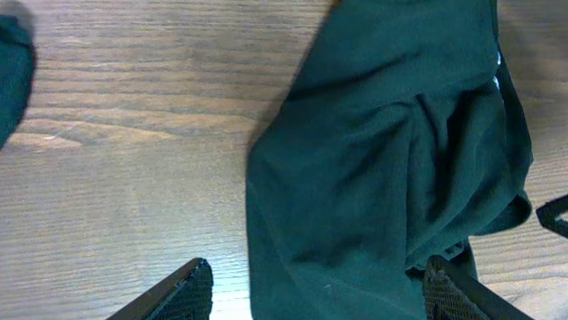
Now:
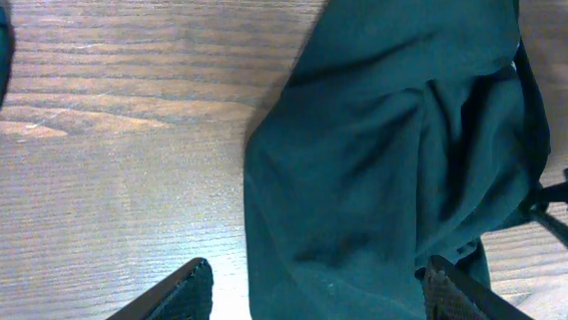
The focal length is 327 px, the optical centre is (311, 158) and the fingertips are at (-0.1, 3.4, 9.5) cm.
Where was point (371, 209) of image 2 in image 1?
[364, 212]
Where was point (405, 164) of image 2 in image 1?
[395, 171]
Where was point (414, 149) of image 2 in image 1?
[404, 158]
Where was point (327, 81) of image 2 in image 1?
[323, 96]
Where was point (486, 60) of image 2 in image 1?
[469, 76]
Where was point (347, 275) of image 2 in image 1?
[343, 275]
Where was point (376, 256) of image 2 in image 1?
[370, 256]
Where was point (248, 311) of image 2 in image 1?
[250, 312]
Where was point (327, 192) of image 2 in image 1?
[323, 197]
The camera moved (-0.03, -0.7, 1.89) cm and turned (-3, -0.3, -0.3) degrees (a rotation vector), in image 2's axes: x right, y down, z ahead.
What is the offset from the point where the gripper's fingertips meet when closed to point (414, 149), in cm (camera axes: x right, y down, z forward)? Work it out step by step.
Match in image 1: (404, 158)
Lens distortion: small
Without the rotation = (404, 158) rotated by (3, 0.3, 0.3) degrees = (406, 141)
Shift in x = 406 - 414 = -8 px, too small to triangulate
Depth by eye ≈ 23.9 cm
Right of the camera = (x - centre x) * depth / focal length = (414 - 311) * 23.9 / 327 = 7.5 cm
Down from the camera = (y - centre y) * depth / focal length = (149 - 158) * 23.9 / 327 = -0.7 cm
Offset = (right, down, depth) - fingertips = (7.5, -0.7, 23.9) - (-0.1, 3.4, 9.5) = (7.6, -4.1, 14.4) cm
Between the fingers? no
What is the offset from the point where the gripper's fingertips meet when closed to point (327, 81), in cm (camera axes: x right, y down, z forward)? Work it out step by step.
Match in image 1: (323, 96)
Lens distortion: small
Without the rotation = (323, 96) rotated by (3, 0.3, 0.3) degrees = (325, 78)
Shift in y = 78 - 81 = -3 px, too small to triangulate
Depth by eye ≈ 25.5 cm
Right of the camera = (x - centre x) * depth / focal length = (327 - 311) * 25.5 / 327 = 1.2 cm
Down from the camera = (y - centre y) * depth / focal length = (81 - 158) * 25.5 / 327 = -6.0 cm
Offset = (right, down, depth) - fingertips = (1.2, -6.0, 25.5) - (-0.1, 3.4, 9.5) = (1.3, -9.4, 16.0) cm
Between the fingers? no
